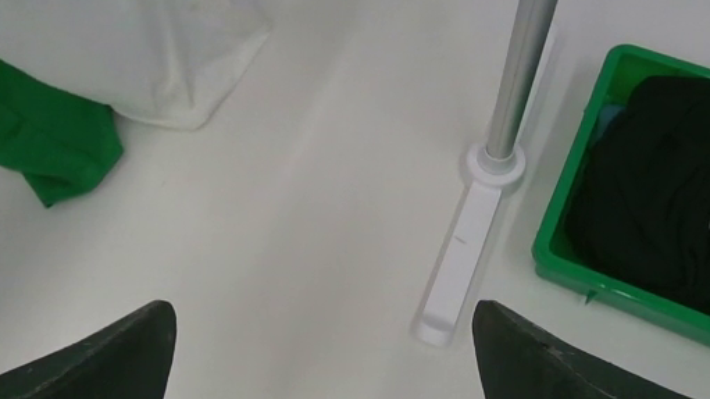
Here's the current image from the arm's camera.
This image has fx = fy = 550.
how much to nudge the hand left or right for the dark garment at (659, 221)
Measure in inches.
10.0 to the right
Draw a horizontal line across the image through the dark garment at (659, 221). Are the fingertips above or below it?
below
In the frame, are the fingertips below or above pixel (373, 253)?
below
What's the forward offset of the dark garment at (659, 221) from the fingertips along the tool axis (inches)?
7.7
